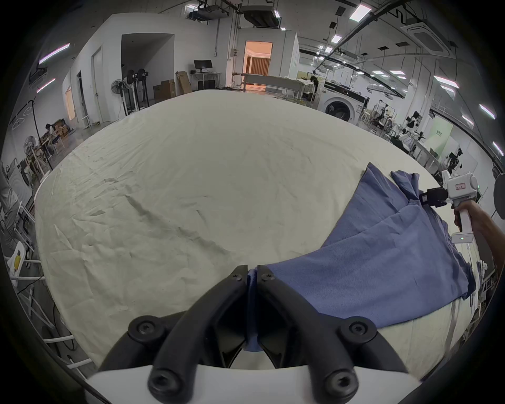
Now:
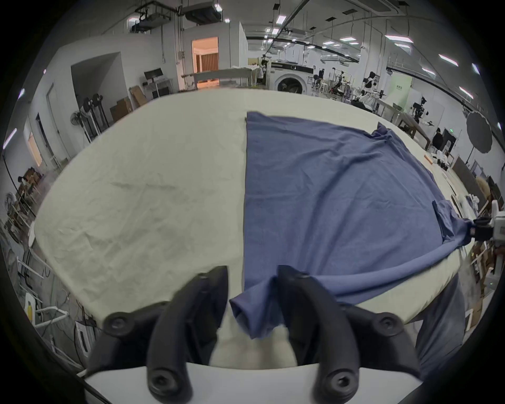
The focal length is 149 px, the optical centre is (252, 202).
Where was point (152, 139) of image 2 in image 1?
[192, 143]
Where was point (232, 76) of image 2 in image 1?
[280, 85]
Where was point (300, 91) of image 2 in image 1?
[346, 118]
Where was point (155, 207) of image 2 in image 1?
[191, 278]
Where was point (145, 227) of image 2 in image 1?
[174, 306]
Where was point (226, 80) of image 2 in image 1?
[272, 88]
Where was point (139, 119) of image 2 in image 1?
[180, 109]
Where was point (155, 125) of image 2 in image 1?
[198, 123]
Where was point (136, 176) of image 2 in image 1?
[163, 202]
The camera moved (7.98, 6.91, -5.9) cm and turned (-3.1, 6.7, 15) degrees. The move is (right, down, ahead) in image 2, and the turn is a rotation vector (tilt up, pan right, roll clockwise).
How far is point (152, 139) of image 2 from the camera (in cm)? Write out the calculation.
Match in image 1: (192, 143)
Lens distortion: too large to triangulate
Depth by eye: about 30.3 cm
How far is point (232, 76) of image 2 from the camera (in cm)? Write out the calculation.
Match in image 1: (280, 85)
Lens distortion: too large to triangulate
Depth by eye: about 143.9 cm
